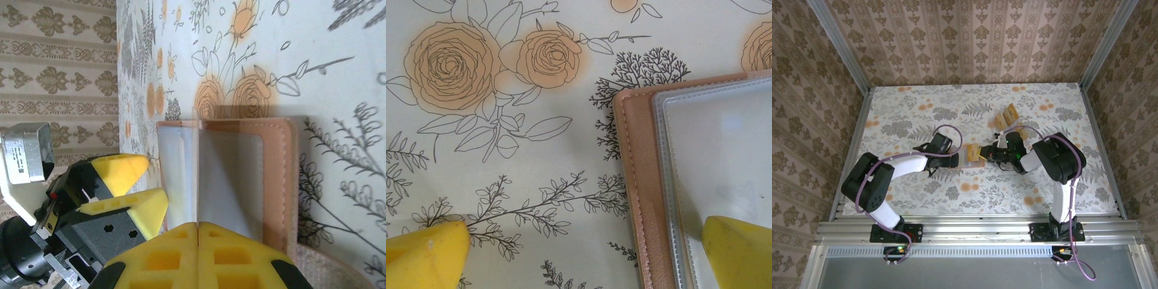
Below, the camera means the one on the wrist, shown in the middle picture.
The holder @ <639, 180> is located 0.029 metres from the end effector's fingertips.
